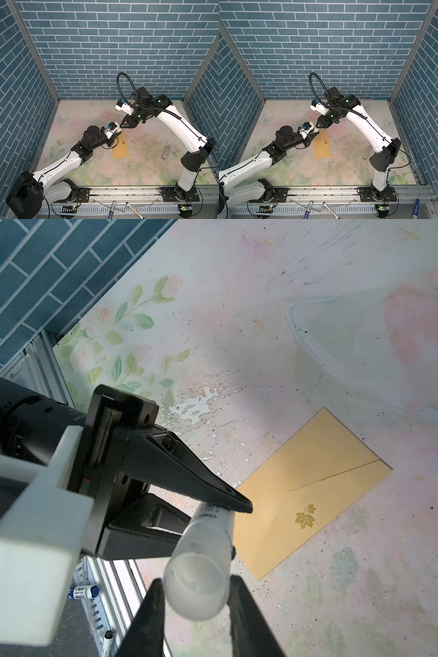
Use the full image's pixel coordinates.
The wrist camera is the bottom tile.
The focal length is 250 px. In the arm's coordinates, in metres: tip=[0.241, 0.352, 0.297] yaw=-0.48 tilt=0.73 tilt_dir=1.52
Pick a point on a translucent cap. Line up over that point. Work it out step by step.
Translucent cap: at (195, 583)
Where the gripper would land: (190, 590)
Gap right in the image ≈ 0.004 m
Gap up in the image ≈ 0.005 m
Image right, in the arm's axes = (cos(yaw), sin(yaw)) = (cos(-0.48), sin(-0.48)) = (0.887, -0.462)
Image up, in the arm's axes = (-sin(yaw), cos(yaw)) = (0.462, 0.887)
Move = gap right × image right + gap up × image up = 0.004 × (0.887, -0.462) + 0.005 × (0.462, 0.887) = (0.006, 0.003) m
New position = tip + move = (0.241, 0.352) + (0.006, 0.003) = (0.247, 0.355) m
Distance to move = √(0.006² + 0.003²) = 0.007 m
Lined up before moving (within 0.02 m)? 0.007 < 0.02, so yes
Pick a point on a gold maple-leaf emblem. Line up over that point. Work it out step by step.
Gold maple-leaf emblem: at (304, 520)
Where the gripper would land: (190, 590)
Gap right in the image ≈ 0.059 m
Gap up in the image ≈ 0.003 m
Image right, in the arm's axes = (cos(yaw), sin(yaw)) = (cos(-0.48), sin(-0.48)) = (0.887, -0.462)
Image up, in the arm's axes = (-sin(yaw), cos(yaw)) = (0.462, 0.887)
Move = gap right × image right + gap up × image up = 0.059 × (0.887, -0.462) + 0.003 × (0.462, 0.887) = (0.054, -0.025) m
New position = tip + move = (0.241, 0.352) + (0.054, -0.025) = (0.295, 0.327) m
Distance to move = √(0.054² + (-0.025)²) = 0.060 m
Lined up before moving (within 0.02 m)? 0.060 ≥ 0.02, so no
